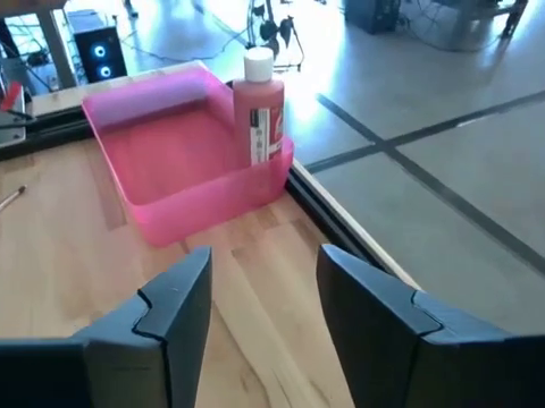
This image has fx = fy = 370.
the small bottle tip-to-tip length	110mm
